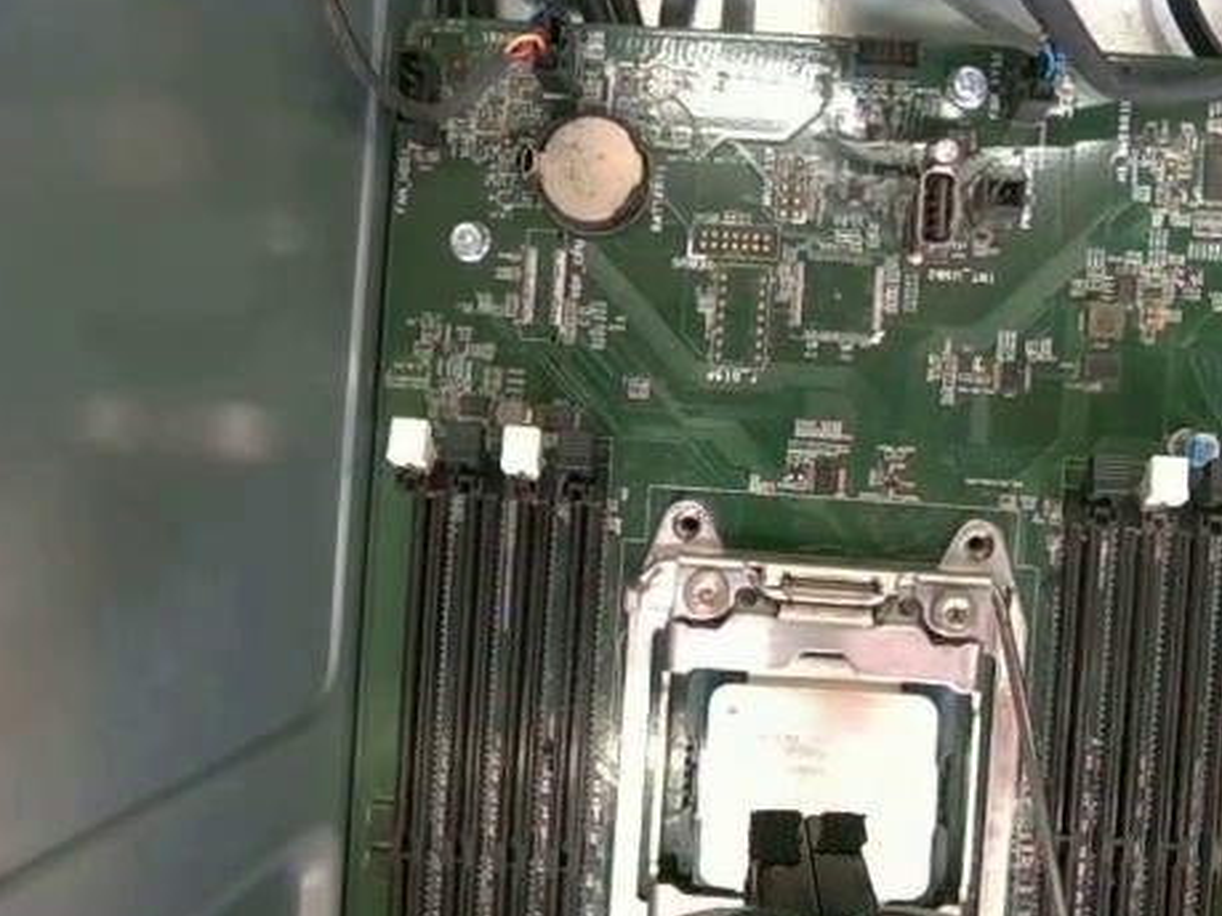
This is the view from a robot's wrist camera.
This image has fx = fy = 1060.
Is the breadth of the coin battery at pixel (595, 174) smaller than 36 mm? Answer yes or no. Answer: yes
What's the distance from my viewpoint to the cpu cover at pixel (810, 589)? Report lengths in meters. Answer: 0.197 m
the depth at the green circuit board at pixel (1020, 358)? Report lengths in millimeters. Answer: 203 mm
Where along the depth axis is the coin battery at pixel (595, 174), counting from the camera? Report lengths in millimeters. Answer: 199 mm
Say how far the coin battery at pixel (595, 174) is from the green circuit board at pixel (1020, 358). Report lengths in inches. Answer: 3.5 in
